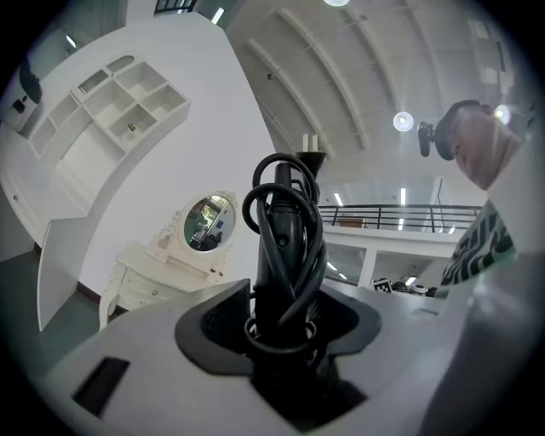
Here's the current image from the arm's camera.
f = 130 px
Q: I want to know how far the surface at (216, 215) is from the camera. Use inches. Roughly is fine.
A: Approx. 48 in
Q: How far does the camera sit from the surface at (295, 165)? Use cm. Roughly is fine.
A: Approx. 11 cm
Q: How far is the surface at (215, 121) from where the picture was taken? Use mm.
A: Approx. 1112 mm
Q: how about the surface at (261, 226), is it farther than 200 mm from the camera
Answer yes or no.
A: No
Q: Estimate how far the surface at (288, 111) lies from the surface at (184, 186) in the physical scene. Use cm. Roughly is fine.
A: Approx. 525 cm
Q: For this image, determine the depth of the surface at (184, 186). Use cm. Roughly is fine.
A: Approx. 99 cm
